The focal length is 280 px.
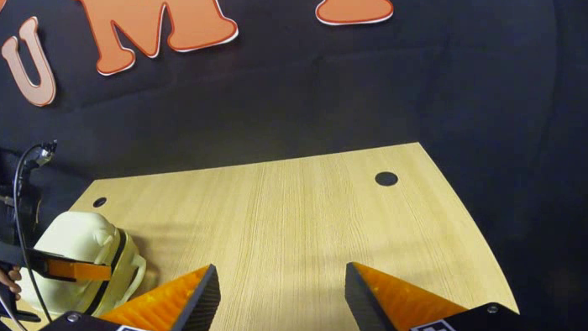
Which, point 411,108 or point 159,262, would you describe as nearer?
point 159,262

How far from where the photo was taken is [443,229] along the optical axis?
0.45 meters

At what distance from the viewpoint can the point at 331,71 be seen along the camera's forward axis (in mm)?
538

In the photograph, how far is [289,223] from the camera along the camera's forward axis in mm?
537

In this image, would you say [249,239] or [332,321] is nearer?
[332,321]

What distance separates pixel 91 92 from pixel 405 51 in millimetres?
765

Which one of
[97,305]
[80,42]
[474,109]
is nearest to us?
[97,305]

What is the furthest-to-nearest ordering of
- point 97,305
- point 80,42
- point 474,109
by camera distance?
point 474,109 → point 80,42 → point 97,305

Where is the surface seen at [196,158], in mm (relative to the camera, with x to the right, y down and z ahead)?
(-268, -21, 710)

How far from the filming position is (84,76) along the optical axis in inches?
19.35

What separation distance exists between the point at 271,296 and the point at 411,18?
0.65 meters

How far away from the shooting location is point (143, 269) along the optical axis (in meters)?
0.44

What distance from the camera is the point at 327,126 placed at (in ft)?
2.11

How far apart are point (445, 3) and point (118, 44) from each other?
72.2 cm

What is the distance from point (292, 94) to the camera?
57.5cm

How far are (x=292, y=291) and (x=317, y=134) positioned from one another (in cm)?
41.5

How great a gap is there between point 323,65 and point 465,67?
1.158 feet

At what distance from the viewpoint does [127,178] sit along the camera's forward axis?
0.77 m

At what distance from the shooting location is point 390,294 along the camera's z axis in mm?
109

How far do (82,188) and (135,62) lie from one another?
2.008 ft

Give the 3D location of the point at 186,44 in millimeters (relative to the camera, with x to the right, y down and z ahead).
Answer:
(-215, -279, 472)

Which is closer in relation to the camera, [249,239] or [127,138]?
[249,239]

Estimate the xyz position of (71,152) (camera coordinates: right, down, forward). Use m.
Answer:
(-0.704, -0.039, 0.649)
